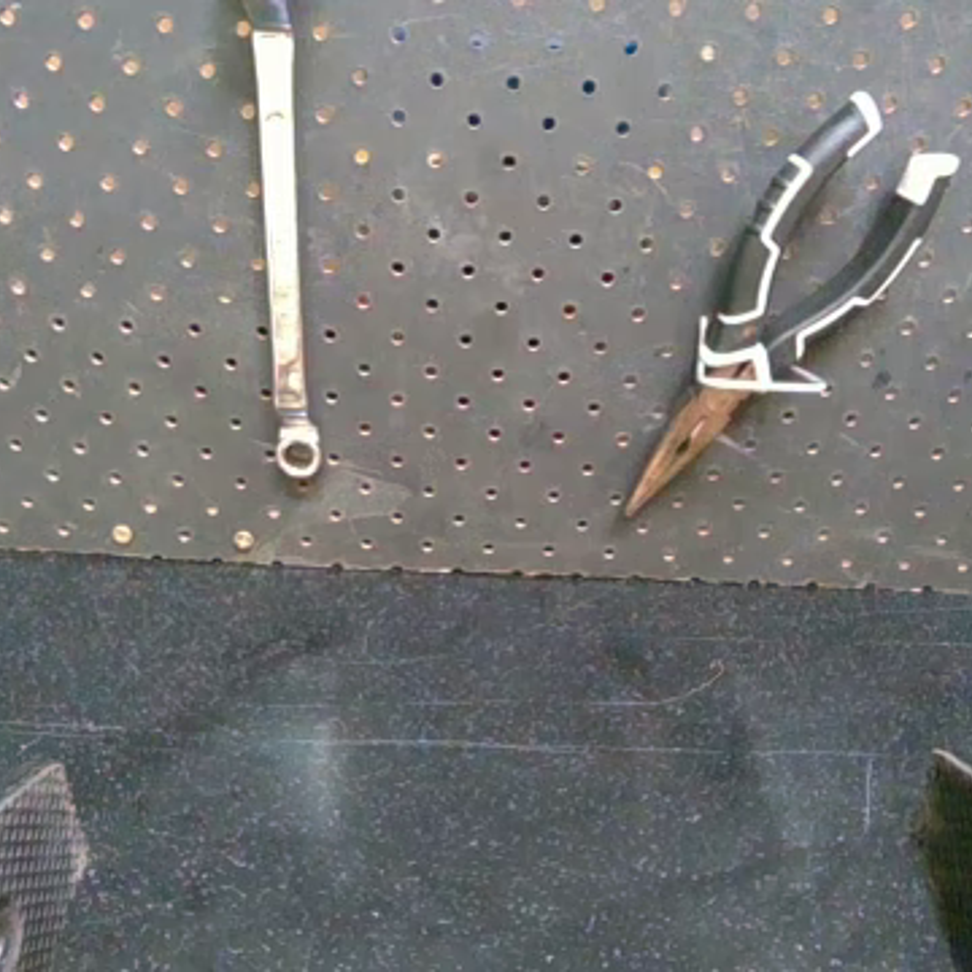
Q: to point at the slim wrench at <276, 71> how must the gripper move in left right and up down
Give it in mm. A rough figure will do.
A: left 81mm, up 69mm
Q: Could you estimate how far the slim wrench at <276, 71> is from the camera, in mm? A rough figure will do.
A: approximately 283mm
